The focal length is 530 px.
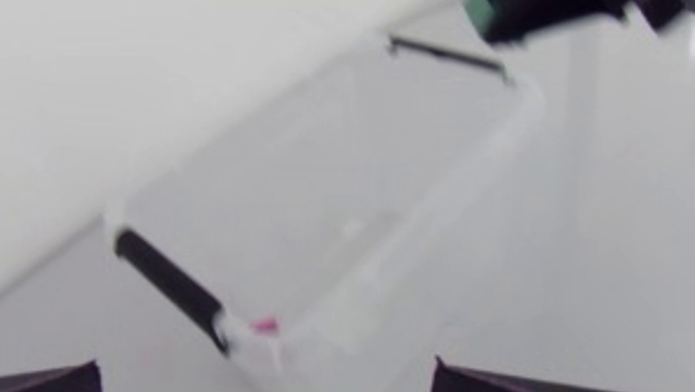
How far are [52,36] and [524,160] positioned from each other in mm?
542

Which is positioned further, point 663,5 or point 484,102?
point 484,102

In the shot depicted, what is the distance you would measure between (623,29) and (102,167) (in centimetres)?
85.3

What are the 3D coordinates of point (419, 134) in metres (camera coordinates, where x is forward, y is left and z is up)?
(0.472, -0.065, 0.055)

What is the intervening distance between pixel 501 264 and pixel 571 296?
74mm

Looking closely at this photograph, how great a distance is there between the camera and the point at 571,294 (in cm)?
44.0

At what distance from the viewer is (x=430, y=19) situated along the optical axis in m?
0.908

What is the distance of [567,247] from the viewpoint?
0.480m

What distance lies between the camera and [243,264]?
0.448m

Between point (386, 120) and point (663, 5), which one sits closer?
point (663, 5)

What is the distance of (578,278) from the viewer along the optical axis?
0.452 meters

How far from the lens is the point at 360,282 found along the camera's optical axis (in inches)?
10.19

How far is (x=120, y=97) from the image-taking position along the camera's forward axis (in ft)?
1.931

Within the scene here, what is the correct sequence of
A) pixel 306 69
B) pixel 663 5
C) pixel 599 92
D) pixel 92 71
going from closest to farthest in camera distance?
pixel 663 5
pixel 92 71
pixel 599 92
pixel 306 69

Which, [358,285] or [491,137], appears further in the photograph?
[491,137]

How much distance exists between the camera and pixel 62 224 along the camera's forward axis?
0.582m

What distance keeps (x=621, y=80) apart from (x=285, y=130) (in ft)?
1.730

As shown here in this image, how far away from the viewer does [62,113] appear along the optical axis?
53.9cm

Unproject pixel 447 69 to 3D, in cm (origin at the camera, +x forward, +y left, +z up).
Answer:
(42.1, -8.3, 10.3)

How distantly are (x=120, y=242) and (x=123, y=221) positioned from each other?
0.043 metres

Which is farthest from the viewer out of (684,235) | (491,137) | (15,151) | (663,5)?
(15,151)

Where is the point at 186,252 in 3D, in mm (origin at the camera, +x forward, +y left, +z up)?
(392, 122, -43)

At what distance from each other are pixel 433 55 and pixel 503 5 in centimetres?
15.2
